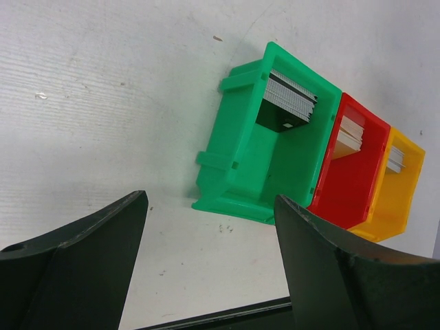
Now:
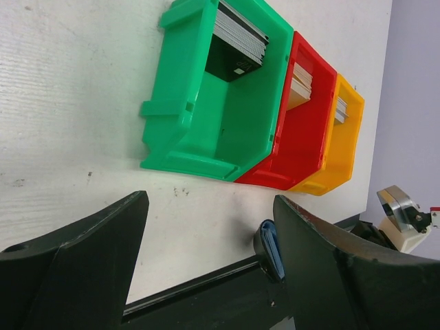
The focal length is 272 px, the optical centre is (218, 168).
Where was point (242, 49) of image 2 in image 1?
[290, 109]
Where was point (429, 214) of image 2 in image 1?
out of view
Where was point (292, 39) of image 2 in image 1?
[340, 100]
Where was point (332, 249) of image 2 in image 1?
on the gripper
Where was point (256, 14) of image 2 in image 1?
[305, 80]
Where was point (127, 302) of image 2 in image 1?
[169, 321]
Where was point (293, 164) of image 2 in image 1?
[338, 212]
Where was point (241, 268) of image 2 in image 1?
[278, 306]
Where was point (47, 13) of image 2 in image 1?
[135, 86]
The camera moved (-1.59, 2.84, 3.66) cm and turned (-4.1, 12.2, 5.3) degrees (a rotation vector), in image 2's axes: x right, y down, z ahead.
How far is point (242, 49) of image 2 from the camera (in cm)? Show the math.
Same point in image 1: (290, 109)
Lens distortion: small
Corrected for the turn = (290, 109) rotated by (4.1, -12.2, -5.3) degrees = (225, 87)
Parallax in y = 87 - 49 = 38 px
Pixels from centre = 87 - 168 = -81 px
Depth = (focal length × move down - pixels from centre × move ahead) / parallax = (272 × 2.84 - (-81) × 3.66) / 38 = (772.48 - (-296.46)) / 38 = 1068.94 / 38 = 28.1 cm
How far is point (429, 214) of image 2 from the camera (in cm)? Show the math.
Same point in image 1: out of view, so can't triangulate
Depth ≈ 28.7 cm
